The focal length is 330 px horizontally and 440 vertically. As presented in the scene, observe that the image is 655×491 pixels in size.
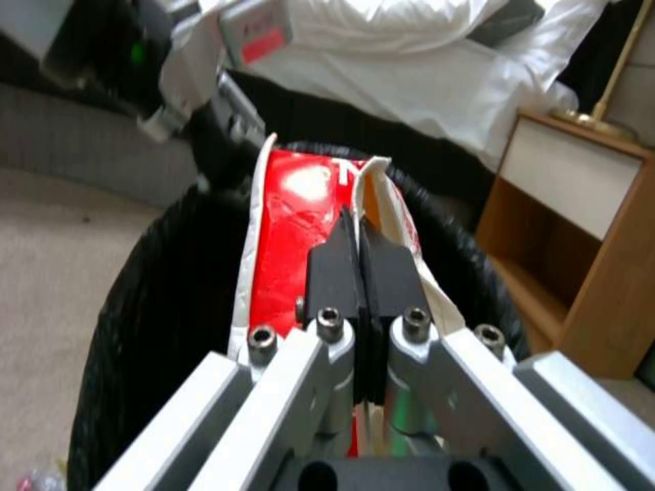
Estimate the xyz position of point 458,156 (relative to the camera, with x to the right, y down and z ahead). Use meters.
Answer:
(0.394, -0.203, 1.004)

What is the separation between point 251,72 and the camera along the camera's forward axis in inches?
30.26

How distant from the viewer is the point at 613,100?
101.1 centimetres

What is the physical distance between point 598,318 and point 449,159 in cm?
48.6

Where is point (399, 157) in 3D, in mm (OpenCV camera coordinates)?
(204, -190, 952)

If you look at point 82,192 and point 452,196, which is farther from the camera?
point 452,196

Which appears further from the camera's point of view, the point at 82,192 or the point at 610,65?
the point at 610,65

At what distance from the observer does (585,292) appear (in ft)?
2.489

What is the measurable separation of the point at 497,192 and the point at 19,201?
1267 millimetres

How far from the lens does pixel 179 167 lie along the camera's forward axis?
2.731 ft

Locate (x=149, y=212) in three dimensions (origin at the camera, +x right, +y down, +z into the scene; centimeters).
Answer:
(-45.7, -6.3, 84.3)

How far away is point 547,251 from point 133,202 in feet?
4.259

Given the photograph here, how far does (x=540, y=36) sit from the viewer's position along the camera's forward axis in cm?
99.3

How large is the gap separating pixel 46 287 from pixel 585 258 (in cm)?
135.1

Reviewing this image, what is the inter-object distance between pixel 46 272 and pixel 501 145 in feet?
3.726

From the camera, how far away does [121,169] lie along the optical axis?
84.1 centimetres

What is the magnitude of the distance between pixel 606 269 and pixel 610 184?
5.68 inches

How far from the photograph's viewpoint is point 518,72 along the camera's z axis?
3.072ft

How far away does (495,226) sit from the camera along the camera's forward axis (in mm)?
1105

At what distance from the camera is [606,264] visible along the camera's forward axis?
29.10 inches

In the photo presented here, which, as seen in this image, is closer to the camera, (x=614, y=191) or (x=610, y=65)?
(x=614, y=191)
